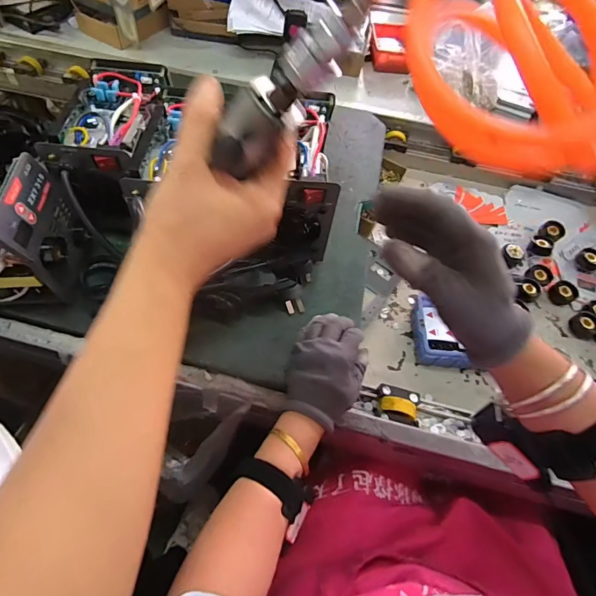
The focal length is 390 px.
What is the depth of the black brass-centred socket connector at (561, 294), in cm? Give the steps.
Opposite edges: (547, 293), (579, 293)
Physical span ≈ 5.6 cm
Apparent span = 579 - 547 = 32 px
Depth = focal length · physical span / apparent span = 390 · 5.6 / 32 = 68.2 cm
